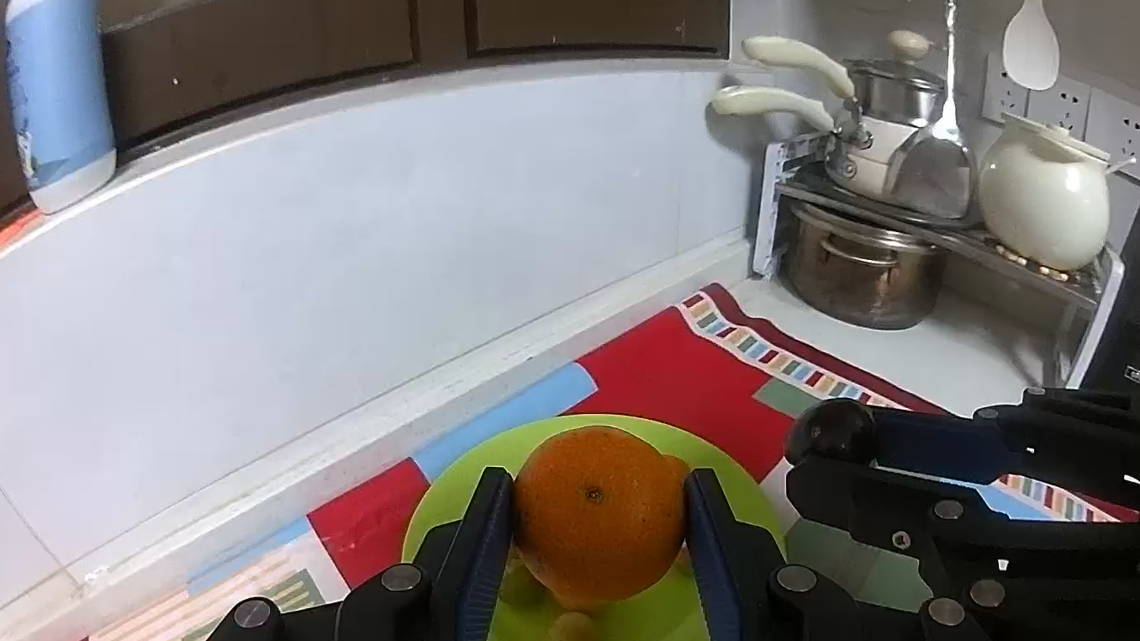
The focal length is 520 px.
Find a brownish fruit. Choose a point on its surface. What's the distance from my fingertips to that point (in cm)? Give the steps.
Where the fingertips would meet: at (596, 484), depth ≈ 13.1 cm
Brownish fruit: at (596, 494), depth ≈ 10.2 cm
Ahead = object depth − fingertip depth = 10.2 − 13.1 = -2.9 cm
Right of the fingertips ≈ 0.0 cm
Down from the fingertips ≈ -0.5 cm
Total distance = √(ahead² + right² + down²) = √((-2.9)² + 0.0² + (-0.5)²) = 2.9 cm
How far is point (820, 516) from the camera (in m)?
0.12
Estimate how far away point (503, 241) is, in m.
0.35
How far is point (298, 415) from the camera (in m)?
0.29
